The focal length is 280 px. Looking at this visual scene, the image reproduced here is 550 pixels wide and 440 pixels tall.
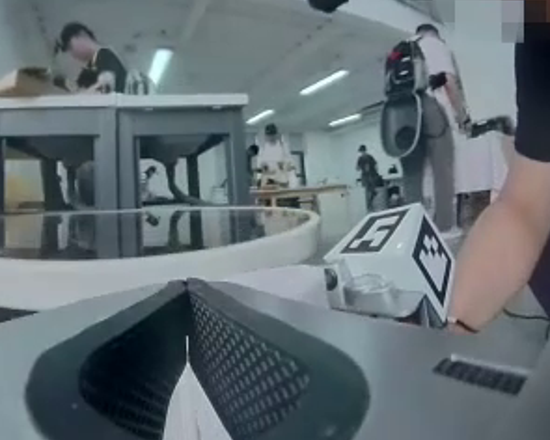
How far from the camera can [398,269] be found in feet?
0.707

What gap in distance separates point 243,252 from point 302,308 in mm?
98

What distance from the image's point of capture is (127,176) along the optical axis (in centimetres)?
71.7

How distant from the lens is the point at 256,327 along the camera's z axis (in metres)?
0.084

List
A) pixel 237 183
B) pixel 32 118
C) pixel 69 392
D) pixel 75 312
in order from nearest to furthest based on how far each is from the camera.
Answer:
1. pixel 69 392
2. pixel 75 312
3. pixel 32 118
4. pixel 237 183

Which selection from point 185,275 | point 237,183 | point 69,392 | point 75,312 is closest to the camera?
point 69,392

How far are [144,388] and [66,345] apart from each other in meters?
0.035

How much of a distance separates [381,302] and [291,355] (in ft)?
0.553

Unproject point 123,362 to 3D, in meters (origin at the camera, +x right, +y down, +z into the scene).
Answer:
(-0.039, 0.043, 0.072)

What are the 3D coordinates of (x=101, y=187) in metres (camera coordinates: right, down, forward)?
(-0.476, -0.073, 0.684)

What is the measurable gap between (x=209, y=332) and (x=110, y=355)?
37 millimetres

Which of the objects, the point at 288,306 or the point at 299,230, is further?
the point at 299,230

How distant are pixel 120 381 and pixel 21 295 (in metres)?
0.113

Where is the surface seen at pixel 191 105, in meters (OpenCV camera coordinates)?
(-0.235, -0.334, 0.753)

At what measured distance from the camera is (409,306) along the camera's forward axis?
0.688 ft

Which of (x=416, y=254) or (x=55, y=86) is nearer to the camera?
(x=416, y=254)

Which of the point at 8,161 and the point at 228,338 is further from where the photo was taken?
the point at 8,161

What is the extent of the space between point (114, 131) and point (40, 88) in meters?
0.261

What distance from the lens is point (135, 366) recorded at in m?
0.078

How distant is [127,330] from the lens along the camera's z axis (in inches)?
2.87

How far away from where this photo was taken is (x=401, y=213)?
0.824 ft

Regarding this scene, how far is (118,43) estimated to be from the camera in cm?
285.0

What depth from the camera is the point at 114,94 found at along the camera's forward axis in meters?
0.642
